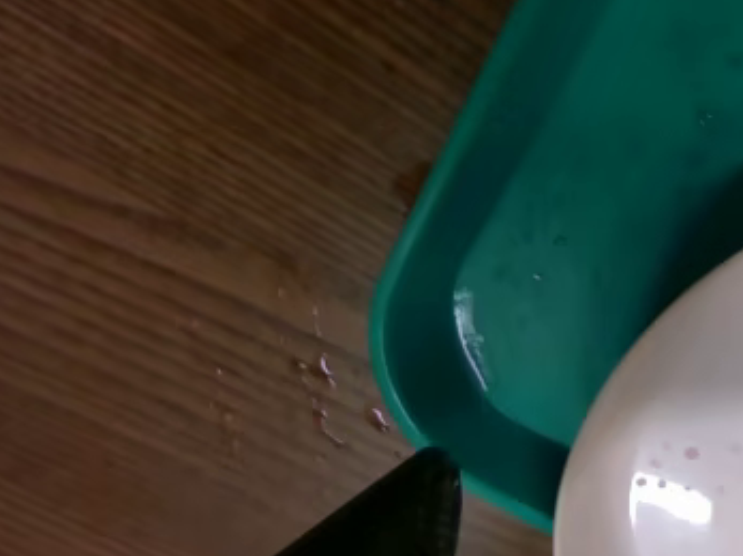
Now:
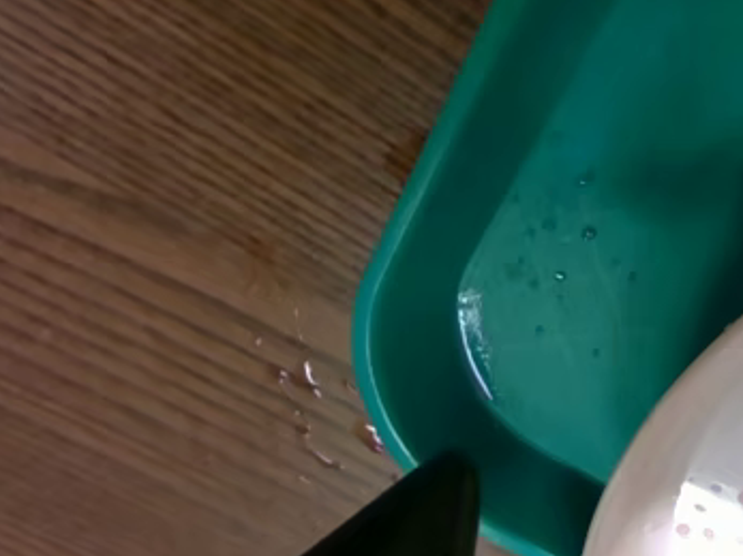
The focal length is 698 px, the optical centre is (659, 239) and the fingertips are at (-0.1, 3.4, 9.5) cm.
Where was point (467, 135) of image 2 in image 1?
[464, 164]
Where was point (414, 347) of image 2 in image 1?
[418, 339]
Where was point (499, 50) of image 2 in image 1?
[491, 94]
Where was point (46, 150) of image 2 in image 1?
[106, 181]
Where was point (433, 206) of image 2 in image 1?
[435, 222]
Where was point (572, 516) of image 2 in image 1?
[546, 475]
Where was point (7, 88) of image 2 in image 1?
[76, 130]
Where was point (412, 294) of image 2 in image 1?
[417, 295]
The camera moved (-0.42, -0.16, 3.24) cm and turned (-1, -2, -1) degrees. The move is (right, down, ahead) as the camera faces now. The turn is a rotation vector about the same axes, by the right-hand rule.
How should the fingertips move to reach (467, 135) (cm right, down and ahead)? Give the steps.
In image 1: (464, 164)
Lens distortion: small
Corrected for the turn = (464, 164) rotated by (1, 2, 1) degrees = (491, 149)
Shift in x = 491 − 467 = 24 px
Pixels from centre = 491 − 659 = -168 px
Depth = (focal length × move right − pixels from centre × move ahead) / shift = (698 × (-0.42) − (-168) × 3.24) / 24 = (-293.16 − (-544.32)) / 24 = 251.16 / 24 = 10.5 cm
Right of the camera = (x − centre x) × depth / focal length = (467 − 659) × 10.5 / 698 = -2.9 cm
Down from the camera = (y − centre y) × depth / focal length = (135 − 239) × 10.5 / 698 = -1.6 cm
From the fingertips = (right, down, depth) − fingertips = (-2.9, -1.6, 10.5) − (-0.1, 3.4, 9.5) = (-2.8, -5.0, 1.0) cm
Would closing now pinch that exact spot? no
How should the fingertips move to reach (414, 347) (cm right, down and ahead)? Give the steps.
In image 1: (418, 339)
Lens distortion: small
Corrected for the turn = (418, 339) rotated by (1, 2, 1) degrees = (444, 322)
Shift in x = 444 − 414 = 30 px
Pixels from centre = 444 − 659 = -215 px
Depth = (focal length × move right − pixels from centre × move ahead) / shift = (698 × (-0.42) − (-215) × 3.24) / 30 = (-293.16 − (-696.6)) / 30 = 403.44 / 30 = 13.4 cm
Right of the camera = (x − centre x) × depth / focal length = (414 − 659) × 13.4 / 698 = -4.7 cm
Down from the camera = (y − centre y) × depth / focal length = (347 − 239) × 13.4 / 698 = 2.1 cm
From the fingertips = (right, down, depth) − fingertips = (-4.7, 2.1, 13.4) − (-0.1, 3.4, 9.5) = (-4.6, -1.3, 3.9) cm
Would closing now pinch that exact spot? no
